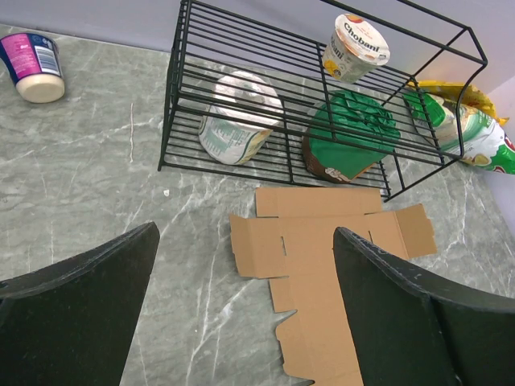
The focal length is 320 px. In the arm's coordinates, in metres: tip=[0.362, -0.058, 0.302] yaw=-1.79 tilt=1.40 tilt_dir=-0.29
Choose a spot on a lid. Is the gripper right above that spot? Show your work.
Lid: at (362, 39)
Spot straight below the gripper: (163, 314)
Offset right in the image ≈ 0.195 m
Offset up in the image ≈ 0.355 m
Image right, in the arm's axes = (cos(yaw), sin(yaw)) = (cos(-1.79), sin(-1.79)) = (-0.217, -0.976)
Image up, in the arm's axes = (-sin(yaw), cos(yaw)) = (0.976, -0.217)
Move = offset right × image right + offset up × image up = 0.195 × (-0.217, -0.976) + 0.355 × (0.976, -0.217) = (0.304, -0.267) m
New position = tip + move = (0.362, -0.058) + (0.304, -0.267) = (0.666, -0.325) m
Distance to move = √(0.304² + (-0.267)²) = 0.405 m
Lined up (within 0.02 m)? 0.405 ≥ 0.02, so no
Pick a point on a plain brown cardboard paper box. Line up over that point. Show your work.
Plain brown cardboard paper box: at (283, 245)
Spot straight below the gripper: (163, 314)
Offset right in the image ≈ 0.163 m
Offset up in the image ≈ 0.111 m
Image right, in the arm's axes = (cos(yaw), sin(yaw)) = (cos(-1.79), sin(-1.79)) = (-0.217, -0.976)
Image up, in the arm's axes = (-sin(yaw), cos(yaw)) = (0.976, -0.217)
Move = offset right × image right + offset up × image up = 0.163 × (-0.217, -0.976) + 0.111 × (0.976, -0.217) = (0.073, -0.183) m
New position = tip + move = (0.362, -0.058) + (0.073, -0.183) = (0.435, -0.241) m
Distance to move = √(0.073² + (-0.183)²) = 0.197 m
Lined up already (within 0.02 m)? 0.197 ≥ 0.02, so no
